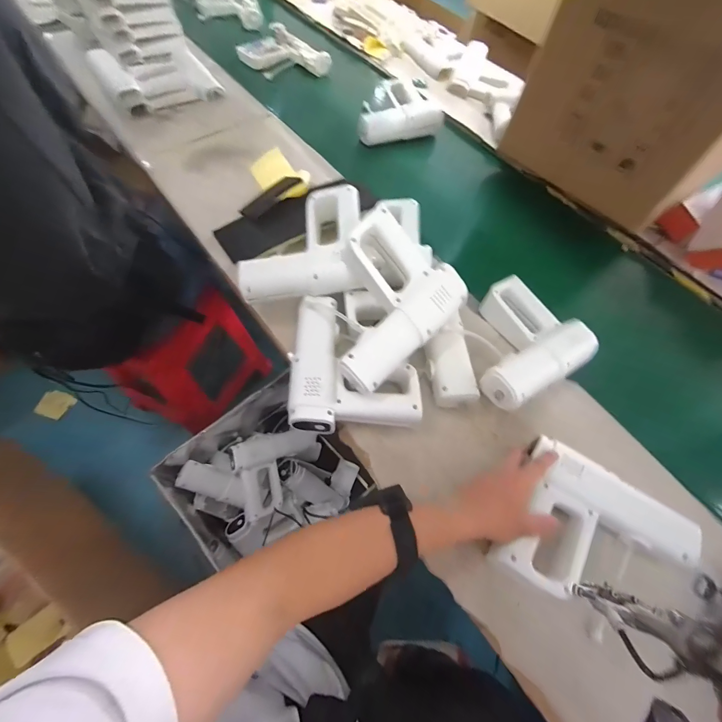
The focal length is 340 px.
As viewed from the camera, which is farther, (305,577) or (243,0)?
(243,0)

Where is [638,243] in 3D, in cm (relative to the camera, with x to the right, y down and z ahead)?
(60.8, -25.7, 74.2)

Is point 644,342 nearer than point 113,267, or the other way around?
point 113,267

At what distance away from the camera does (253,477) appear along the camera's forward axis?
0.83m

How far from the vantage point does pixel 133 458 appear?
1115mm

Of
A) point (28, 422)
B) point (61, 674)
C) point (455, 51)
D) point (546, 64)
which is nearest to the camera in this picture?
point (61, 674)

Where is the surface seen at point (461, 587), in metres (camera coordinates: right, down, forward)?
(0.124, 0.280, 0.419)

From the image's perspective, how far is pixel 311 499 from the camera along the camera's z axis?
89.7cm

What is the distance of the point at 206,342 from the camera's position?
0.94 metres

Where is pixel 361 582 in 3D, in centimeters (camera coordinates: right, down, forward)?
(0.1, 22.0, 33.6)

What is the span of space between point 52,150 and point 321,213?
48.6cm

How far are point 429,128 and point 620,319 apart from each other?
0.74 m

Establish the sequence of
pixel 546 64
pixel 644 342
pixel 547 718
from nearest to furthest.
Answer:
pixel 547 718
pixel 546 64
pixel 644 342

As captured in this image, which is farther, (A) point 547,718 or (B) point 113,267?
(B) point 113,267

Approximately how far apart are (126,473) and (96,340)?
2.005 feet

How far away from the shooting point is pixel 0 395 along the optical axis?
1235mm

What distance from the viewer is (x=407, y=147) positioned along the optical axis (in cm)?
88.4

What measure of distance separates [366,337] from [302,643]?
17.43 inches

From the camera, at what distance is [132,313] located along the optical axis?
727 mm

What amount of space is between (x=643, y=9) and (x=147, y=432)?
1535 mm

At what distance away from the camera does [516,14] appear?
1.37 metres

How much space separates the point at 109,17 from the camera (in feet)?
2.62

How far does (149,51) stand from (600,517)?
1.41 meters
